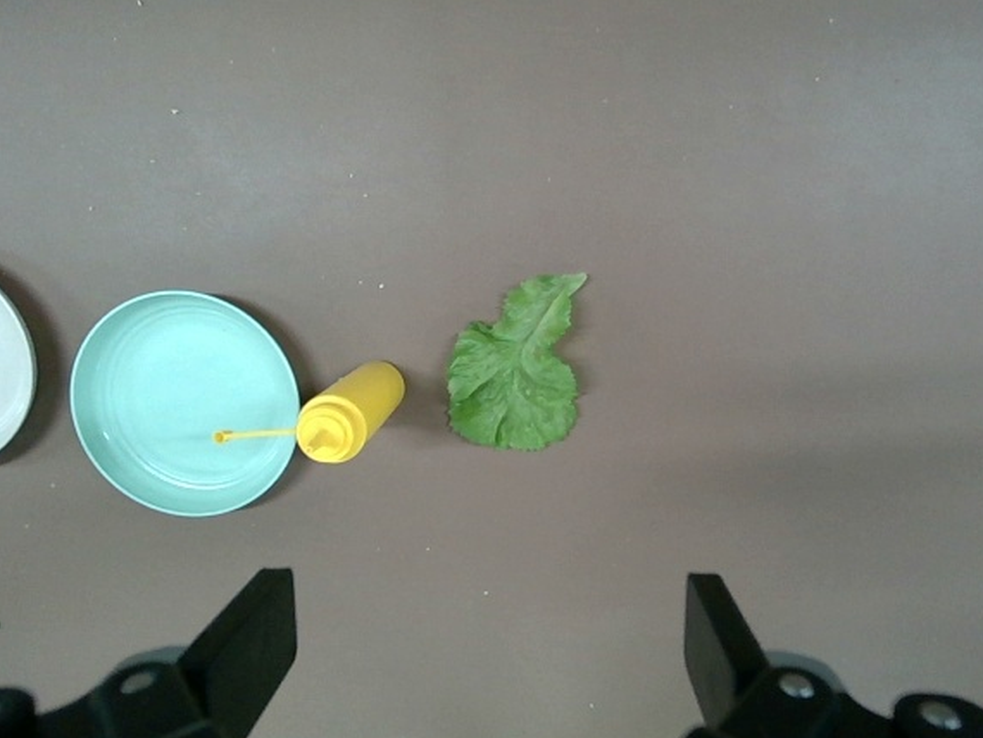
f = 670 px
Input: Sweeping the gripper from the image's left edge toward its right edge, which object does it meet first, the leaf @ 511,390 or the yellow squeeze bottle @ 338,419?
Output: the yellow squeeze bottle
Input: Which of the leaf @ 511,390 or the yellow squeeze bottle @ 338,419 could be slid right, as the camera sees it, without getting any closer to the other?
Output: the leaf
